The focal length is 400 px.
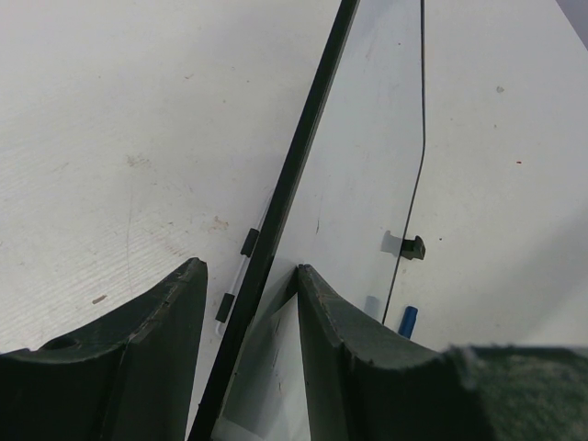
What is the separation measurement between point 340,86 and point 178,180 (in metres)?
0.250

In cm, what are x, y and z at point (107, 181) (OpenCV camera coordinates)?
(-17.1, -3.6, 35.1)

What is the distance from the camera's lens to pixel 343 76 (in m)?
0.160

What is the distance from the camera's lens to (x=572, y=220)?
0.529 m

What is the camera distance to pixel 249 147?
0.403m

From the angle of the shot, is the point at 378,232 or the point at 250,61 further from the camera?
the point at 250,61

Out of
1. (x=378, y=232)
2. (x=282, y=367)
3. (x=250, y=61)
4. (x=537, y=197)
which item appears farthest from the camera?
(x=537, y=197)

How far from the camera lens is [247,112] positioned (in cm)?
40.9

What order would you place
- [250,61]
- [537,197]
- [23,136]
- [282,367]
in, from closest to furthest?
[282,367] < [23,136] < [250,61] < [537,197]

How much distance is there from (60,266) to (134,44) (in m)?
0.226

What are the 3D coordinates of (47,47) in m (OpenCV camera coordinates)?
(-0.232, -0.163, 0.355)

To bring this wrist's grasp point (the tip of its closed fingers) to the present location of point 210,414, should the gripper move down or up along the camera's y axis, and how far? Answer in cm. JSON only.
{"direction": "down", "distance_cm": 3.5}

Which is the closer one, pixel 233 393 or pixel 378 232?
pixel 233 393

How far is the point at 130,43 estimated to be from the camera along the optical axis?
38.2 cm

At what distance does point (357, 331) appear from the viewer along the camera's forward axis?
84 mm

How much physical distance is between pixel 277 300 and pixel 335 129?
0.242 feet

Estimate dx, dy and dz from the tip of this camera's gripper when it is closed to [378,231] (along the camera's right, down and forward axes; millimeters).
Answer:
(76, -10, 143)

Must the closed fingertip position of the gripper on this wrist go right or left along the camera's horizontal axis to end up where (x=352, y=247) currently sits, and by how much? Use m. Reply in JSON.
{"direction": "right", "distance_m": 0.049}

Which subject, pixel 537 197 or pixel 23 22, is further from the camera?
pixel 537 197

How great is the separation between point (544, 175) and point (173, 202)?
0.462m

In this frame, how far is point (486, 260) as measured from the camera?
1.555 feet

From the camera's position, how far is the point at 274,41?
43.5 centimetres

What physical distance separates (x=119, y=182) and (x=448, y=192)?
359mm

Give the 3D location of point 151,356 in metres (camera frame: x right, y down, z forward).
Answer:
(-0.029, 0.027, 0.077)

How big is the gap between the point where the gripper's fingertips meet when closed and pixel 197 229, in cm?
23.5

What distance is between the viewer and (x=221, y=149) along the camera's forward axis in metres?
0.393

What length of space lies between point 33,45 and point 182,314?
1.240ft
